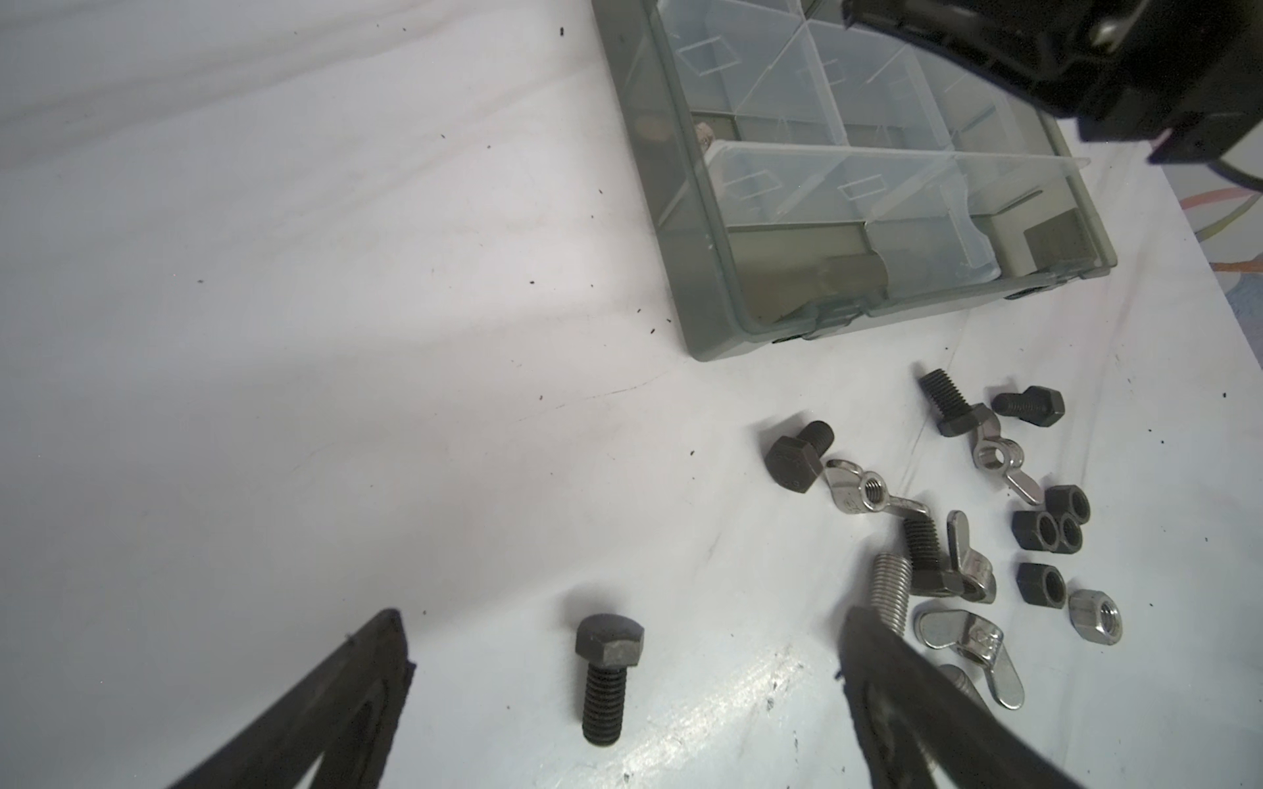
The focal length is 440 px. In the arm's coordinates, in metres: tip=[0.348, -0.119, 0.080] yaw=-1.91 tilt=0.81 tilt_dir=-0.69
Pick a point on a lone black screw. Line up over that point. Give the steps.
Lone black screw: pixel (607, 672)
Going straight down, the gripper lands at: (550, 590)
Error right in the image ≈ 0.017 m
Error up in the image ≈ -0.023 m
Image right, in the arm's axes = (cos(yaw), sin(yaw)) = (cos(-1.91), sin(-1.91)) = (-0.333, -0.943)
Image up, in the arm's axes = (-sin(yaw), cos(yaw)) = (0.943, -0.333)
Move = error right × image right + error up × image up = 0.017 × (-0.333, -0.943) + (-0.023) × (0.943, -0.333) = (-0.027, -0.008) m
Goal = tip + move = (0.348, -0.119) + (-0.027, -0.008) = (0.321, -0.127) m
Length of the move = √((-0.027)² + (-0.008)²) = 0.028 m
Already lined up (within 0.02 m)? 0.028 ≥ 0.02, so no
